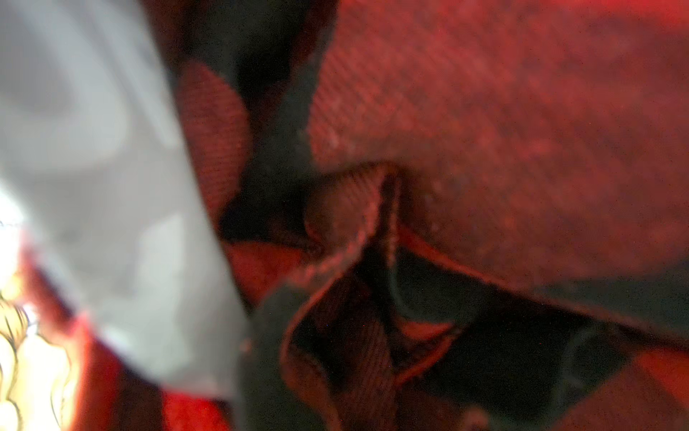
The z-distance from the camera to the point at (x=334, y=363) is sixty-six millimetres.
The point at (x=317, y=355) sits sixty-six millimetres from the camera.
Straight-line distance, the point at (x=323, y=378) to the point at (x=334, y=363): five millimetres.
The point at (x=292, y=418) is at a depth of fifty-three millimetres.
From where the picture was taken, the point at (x=359, y=363) is about sixty-four millimetres away.
